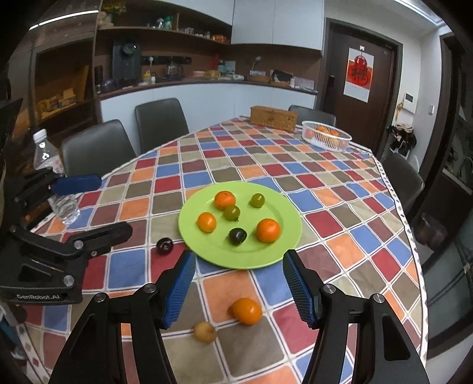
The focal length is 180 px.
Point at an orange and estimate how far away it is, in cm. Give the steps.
Location: (268, 229)
Edges: (256, 228), (280, 232)
Apparent size = sqrt((280 - 256)^2 + (232 - 228)^2) = 24 px
True size ≈ 3.8 cm
Distance from the camera = focal length * true size / apparent size = 180 * 3.8 / 24 = 28.5 cm
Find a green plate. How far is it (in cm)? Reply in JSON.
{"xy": [214, 247], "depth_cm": 27.5}
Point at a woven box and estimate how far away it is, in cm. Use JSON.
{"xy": [280, 119], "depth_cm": 87.6}
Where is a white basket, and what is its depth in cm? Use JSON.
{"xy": [334, 143], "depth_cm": 72.7}
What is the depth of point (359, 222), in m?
0.36
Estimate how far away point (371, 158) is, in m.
0.74
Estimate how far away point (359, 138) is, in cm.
188.4
